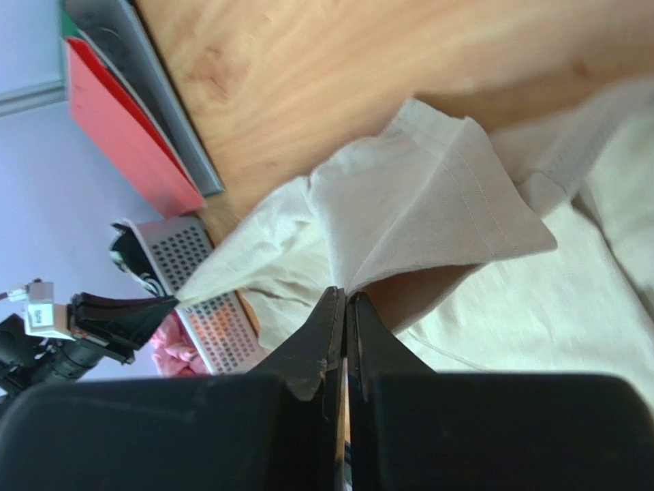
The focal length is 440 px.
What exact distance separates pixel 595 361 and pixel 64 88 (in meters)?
0.931

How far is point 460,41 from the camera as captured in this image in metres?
0.230

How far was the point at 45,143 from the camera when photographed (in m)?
0.828

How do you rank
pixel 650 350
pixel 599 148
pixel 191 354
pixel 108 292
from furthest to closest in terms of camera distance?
1. pixel 108 292
2. pixel 191 354
3. pixel 650 350
4. pixel 599 148

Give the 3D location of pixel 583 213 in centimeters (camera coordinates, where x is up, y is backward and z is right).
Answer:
(1.6, -21.4, 12.9)

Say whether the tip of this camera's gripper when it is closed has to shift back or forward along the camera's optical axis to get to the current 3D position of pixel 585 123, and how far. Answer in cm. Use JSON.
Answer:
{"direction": "forward", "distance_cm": 3.4}

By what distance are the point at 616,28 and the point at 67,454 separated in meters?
0.222

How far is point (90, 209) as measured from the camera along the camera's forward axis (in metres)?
0.865

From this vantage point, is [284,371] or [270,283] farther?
[270,283]

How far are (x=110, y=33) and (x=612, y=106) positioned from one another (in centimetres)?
68.4

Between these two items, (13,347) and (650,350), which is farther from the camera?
(13,347)

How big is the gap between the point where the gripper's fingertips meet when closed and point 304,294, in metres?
0.397

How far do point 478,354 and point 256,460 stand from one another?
32.1cm

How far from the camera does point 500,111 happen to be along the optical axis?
0.230 meters

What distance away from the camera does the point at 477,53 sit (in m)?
0.226

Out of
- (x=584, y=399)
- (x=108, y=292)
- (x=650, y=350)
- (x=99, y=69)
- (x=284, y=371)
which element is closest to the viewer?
(x=584, y=399)

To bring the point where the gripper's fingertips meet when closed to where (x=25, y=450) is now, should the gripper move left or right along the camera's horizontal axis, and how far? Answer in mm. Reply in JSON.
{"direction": "left", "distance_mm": 29}

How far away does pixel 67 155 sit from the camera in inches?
33.26

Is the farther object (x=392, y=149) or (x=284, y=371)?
(x=392, y=149)

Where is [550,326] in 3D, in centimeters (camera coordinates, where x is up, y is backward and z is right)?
(-4.9, -26.0, 13.7)

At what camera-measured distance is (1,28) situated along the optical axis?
1.955 feet

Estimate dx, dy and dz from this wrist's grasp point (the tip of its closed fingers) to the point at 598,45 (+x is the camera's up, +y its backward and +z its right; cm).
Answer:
(10.2, -3.0, 10.9)

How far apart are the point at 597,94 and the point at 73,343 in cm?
62.1

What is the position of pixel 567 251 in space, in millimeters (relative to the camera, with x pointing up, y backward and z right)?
(-3, -228, 129)

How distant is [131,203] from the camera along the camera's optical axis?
0.900 m

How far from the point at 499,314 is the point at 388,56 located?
0.184 m

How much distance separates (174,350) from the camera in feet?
2.559
